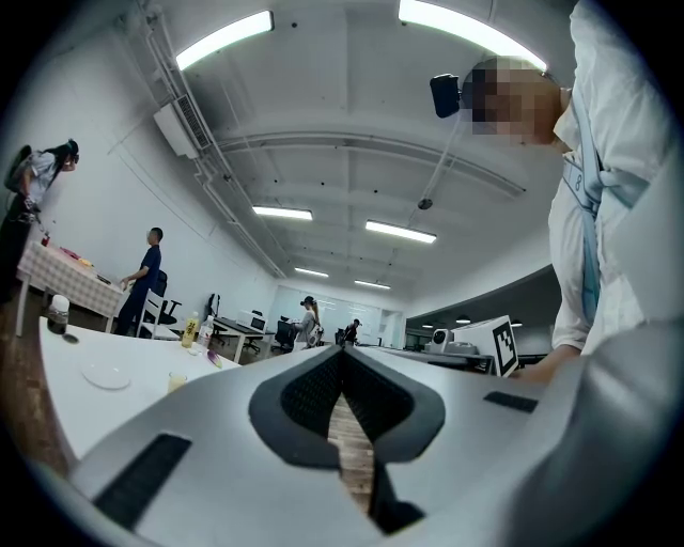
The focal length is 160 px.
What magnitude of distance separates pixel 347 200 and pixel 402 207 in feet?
3.66

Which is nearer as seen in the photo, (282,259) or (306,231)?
(306,231)

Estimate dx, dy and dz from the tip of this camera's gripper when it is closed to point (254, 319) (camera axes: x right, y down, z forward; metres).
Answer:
(-1.421, 0.759, 2.300)

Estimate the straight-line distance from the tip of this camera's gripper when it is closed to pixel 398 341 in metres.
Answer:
5.90

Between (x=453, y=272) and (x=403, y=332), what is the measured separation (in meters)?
2.72

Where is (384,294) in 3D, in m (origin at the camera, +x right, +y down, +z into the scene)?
(1.551, 0.848, 5.627)

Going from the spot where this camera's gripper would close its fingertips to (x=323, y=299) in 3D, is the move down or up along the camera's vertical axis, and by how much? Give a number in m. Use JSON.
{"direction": "down", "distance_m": 0.954}

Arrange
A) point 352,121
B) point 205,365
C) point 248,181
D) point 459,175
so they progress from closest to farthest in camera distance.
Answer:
point 205,365, point 352,121, point 459,175, point 248,181

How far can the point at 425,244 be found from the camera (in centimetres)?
384.0

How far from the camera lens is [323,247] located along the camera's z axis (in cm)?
521.0

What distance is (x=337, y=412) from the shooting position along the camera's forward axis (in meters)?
1.90

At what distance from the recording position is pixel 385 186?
2.65m

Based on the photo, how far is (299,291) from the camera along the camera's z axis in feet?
18.48

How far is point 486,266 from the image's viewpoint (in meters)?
2.62

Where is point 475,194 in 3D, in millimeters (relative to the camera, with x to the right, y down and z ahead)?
(2339, -1325, 2180)

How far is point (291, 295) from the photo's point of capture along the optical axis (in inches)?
219.25

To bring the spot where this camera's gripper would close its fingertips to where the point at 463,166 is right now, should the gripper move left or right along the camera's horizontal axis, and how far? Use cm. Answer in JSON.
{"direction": "right", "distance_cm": 176.9}

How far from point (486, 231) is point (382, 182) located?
2478 millimetres

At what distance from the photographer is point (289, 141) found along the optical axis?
2.04 m

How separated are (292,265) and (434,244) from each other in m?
4.75

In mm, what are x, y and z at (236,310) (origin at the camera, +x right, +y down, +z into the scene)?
(-3083, 1178, 4228)

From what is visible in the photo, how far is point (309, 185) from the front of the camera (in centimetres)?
297.3

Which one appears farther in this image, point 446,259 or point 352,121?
point 446,259

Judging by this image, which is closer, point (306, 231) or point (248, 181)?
point (248, 181)

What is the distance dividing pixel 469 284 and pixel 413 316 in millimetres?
2647

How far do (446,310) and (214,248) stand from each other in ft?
20.25

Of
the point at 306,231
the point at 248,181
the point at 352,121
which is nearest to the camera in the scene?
the point at 352,121
